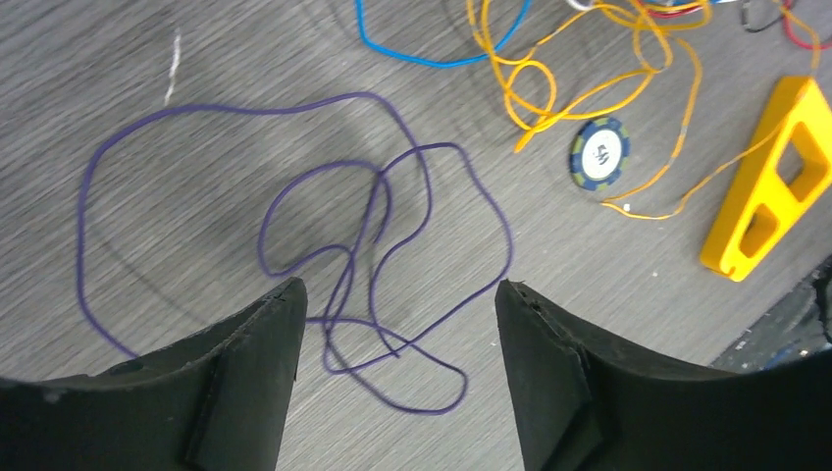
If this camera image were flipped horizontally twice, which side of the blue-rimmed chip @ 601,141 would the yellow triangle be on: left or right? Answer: right
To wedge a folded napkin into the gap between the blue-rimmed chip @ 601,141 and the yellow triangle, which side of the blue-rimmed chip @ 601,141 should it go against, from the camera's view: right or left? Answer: right
